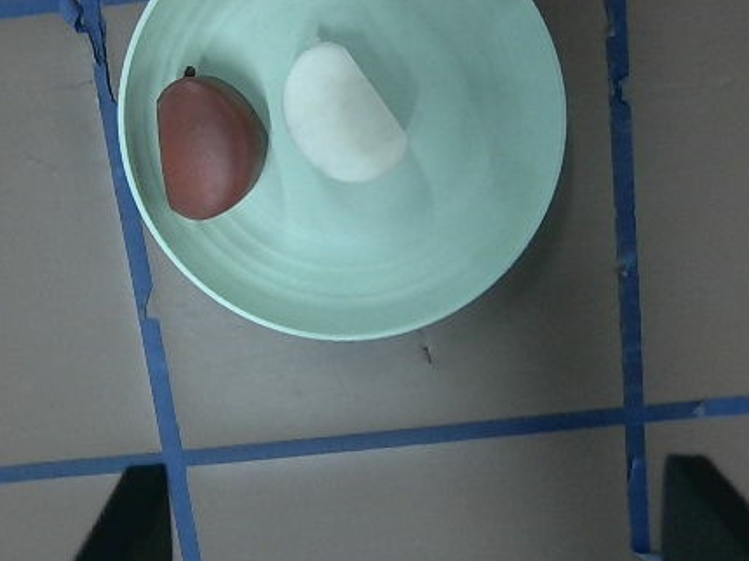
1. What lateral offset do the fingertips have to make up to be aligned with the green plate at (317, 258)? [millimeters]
29 left
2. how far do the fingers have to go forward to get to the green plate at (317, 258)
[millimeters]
237
